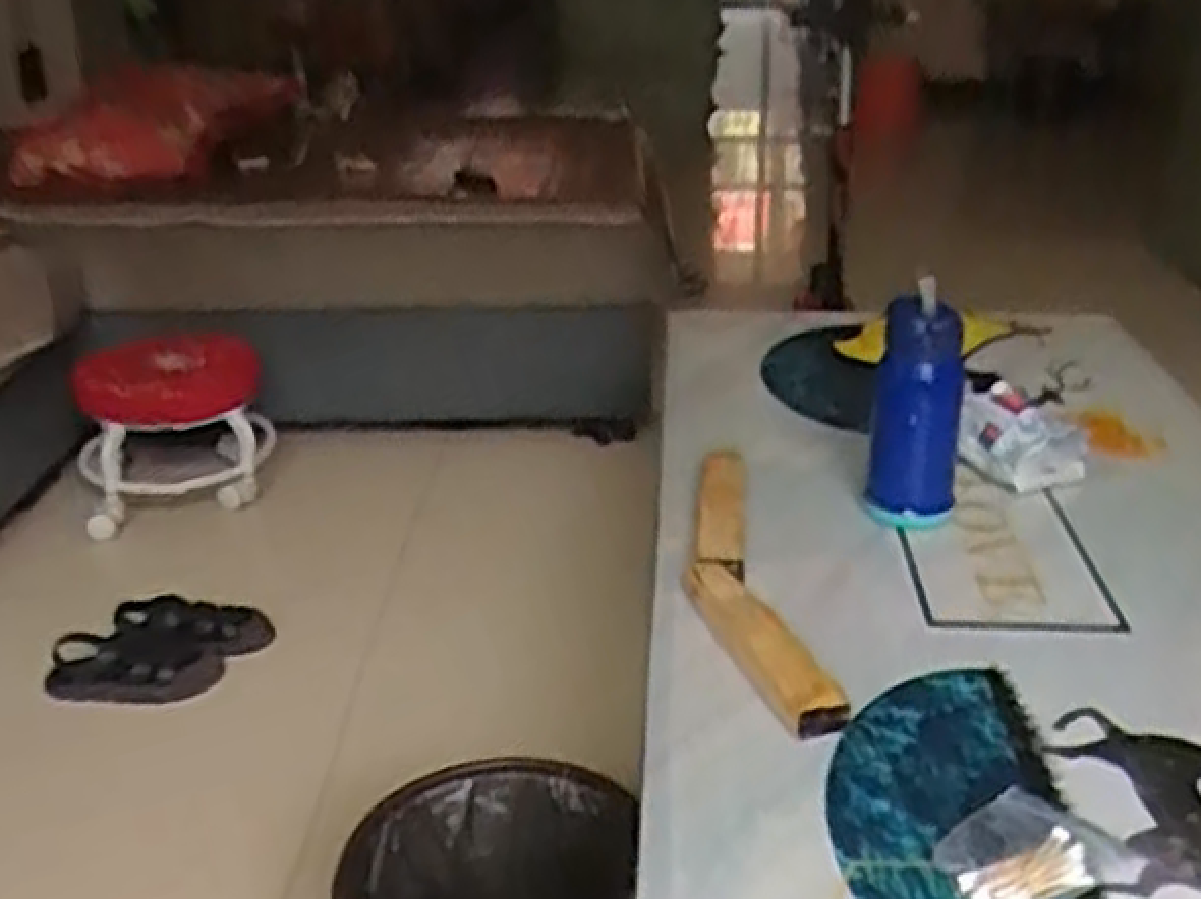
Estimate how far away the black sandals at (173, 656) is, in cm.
164.1
